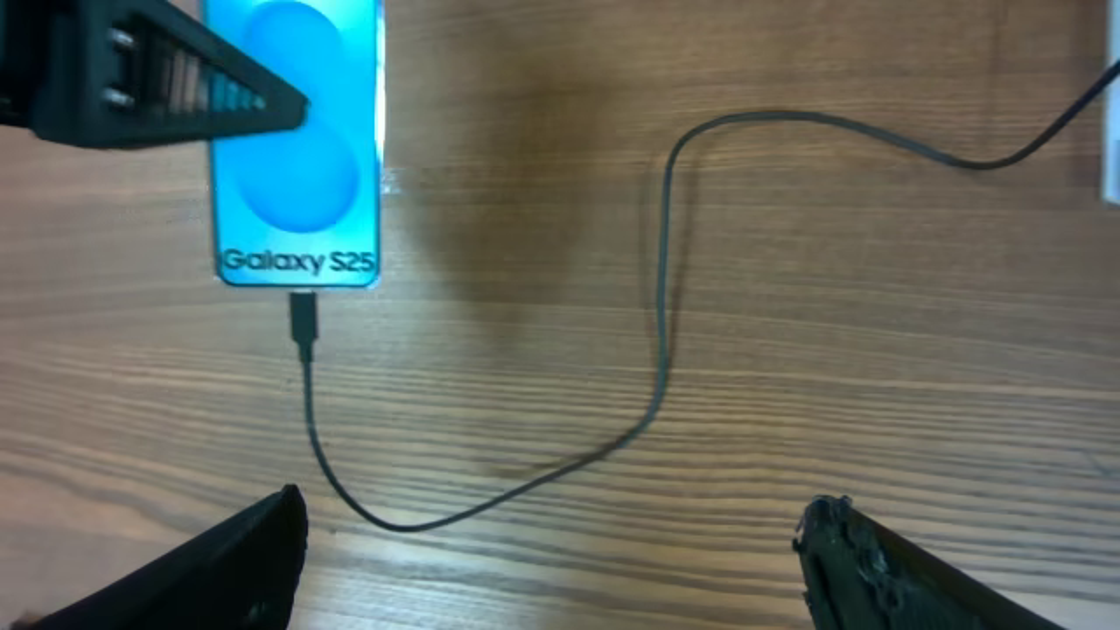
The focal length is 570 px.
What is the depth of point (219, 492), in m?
0.42
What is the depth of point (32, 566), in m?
0.47
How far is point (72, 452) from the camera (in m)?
0.46
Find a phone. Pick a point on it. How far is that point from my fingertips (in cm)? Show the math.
Where the fingertips would meet: at (553, 522), depth: about 9.5 cm
Phone: at (293, 177), depth: about 24.6 cm
Ahead = object depth - fingertip depth = 24.6 - 9.5 = 15.1 cm
Right of the fingertips: about -11.3 cm
Down from the fingertips: about -9.4 cm
Straight-line distance = sqrt(ahead^2 + right^2 + down^2) = sqrt(15.1^2 + (-11.3)^2 + (-9.4)^2) = 21.1 cm
